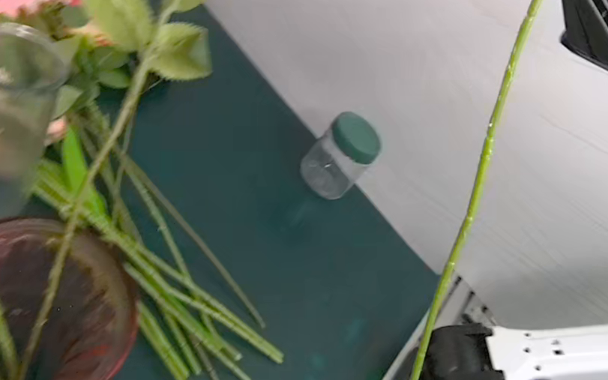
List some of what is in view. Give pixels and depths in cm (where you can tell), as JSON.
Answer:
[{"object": "dark red glass vase", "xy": [21, 317]}, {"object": "green-lidded jar", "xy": [340, 163], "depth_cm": 73.7}]

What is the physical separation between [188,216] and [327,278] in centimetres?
19.8

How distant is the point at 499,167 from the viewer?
77.1cm

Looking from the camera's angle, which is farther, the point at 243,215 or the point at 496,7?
the point at 496,7

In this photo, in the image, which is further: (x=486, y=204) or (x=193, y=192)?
(x=486, y=204)

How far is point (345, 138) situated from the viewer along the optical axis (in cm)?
71.1

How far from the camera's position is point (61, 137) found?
56.6cm

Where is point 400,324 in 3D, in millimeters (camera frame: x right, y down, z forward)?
(133, 169, 707)

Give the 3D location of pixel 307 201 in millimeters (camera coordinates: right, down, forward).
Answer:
(7, 12, 743)

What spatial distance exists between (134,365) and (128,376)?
11mm

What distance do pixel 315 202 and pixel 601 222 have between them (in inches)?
16.09

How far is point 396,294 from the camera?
737 millimetres

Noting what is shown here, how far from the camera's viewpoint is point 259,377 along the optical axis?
1.784 feet

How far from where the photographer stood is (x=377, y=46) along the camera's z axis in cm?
83.2

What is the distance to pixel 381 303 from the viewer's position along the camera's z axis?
709mm

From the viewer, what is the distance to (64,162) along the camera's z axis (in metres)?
0.550

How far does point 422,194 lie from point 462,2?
11.90 inches

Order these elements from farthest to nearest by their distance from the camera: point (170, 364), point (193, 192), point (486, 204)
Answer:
point (486, 204)
point (193, 192)
point (170, 364)
